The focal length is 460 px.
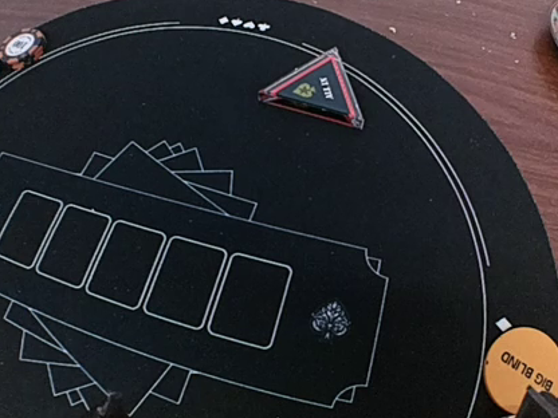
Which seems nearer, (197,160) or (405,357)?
(405,357)

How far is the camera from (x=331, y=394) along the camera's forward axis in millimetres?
205

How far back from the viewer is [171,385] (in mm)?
207

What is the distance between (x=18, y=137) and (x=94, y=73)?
7.3 centimetres

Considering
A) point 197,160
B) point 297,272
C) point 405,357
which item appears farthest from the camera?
point 197,160

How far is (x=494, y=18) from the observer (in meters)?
0.350

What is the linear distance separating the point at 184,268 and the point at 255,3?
8.98 inches

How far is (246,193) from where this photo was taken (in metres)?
0.258

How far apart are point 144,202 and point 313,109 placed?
120 millimetres

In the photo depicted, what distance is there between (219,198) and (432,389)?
0.503ft

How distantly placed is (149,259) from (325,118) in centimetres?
13.8

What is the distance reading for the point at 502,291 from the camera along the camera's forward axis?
22.9 cm

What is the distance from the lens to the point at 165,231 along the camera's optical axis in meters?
0.247

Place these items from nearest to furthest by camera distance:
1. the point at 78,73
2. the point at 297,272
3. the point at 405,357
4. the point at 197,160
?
the point at 405,357, the point at 297,272, the point at 197,160, the point at 78,73

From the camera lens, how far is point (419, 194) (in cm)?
25.8

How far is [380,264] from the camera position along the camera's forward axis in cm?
23.8

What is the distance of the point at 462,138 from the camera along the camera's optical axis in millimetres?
279

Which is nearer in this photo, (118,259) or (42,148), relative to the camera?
(118,259)

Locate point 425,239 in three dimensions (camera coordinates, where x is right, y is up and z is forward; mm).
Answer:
(81, -17, 244)

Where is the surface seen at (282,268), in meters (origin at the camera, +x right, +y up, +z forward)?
(0.002, -0.031, 0.237)

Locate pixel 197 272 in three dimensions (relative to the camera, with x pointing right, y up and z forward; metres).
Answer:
(-0.043, -0.033, 0.236)

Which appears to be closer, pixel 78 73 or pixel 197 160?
pixel 197 160

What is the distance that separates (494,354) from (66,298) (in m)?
0.228
